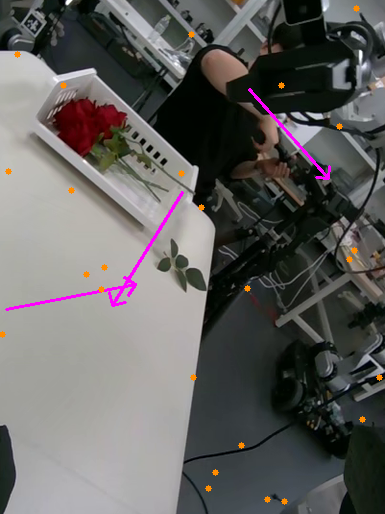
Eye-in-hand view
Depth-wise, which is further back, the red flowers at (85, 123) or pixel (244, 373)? Pixel (244, 373).
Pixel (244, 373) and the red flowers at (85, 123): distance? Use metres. 1.840m.
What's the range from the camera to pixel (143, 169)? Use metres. 1.002m.
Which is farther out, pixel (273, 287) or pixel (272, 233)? Pixel (273, 287).
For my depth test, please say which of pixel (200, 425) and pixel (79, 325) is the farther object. Pixel (200, 425).
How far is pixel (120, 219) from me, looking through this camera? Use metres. 0.791m.
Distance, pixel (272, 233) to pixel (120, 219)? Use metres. 0.612m.
